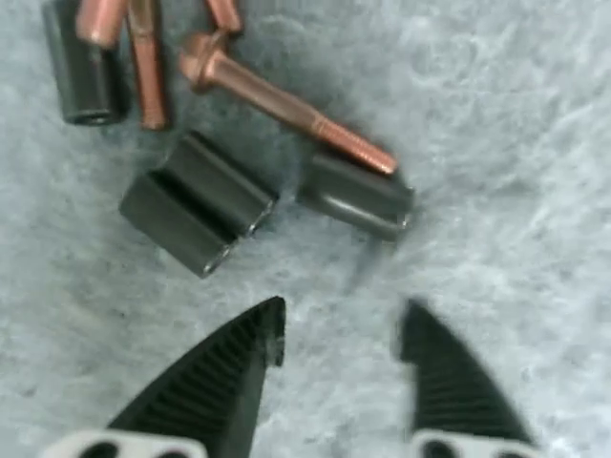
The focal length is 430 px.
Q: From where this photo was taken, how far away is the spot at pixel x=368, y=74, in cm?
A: 13.8
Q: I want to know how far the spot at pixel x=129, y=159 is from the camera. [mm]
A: 142
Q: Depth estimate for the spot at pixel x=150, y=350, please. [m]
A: 0.147
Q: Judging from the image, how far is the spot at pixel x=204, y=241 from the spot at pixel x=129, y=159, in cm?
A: 3.8
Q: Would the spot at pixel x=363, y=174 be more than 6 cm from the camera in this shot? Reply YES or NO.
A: YES
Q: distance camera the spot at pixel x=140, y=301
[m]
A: 0.146
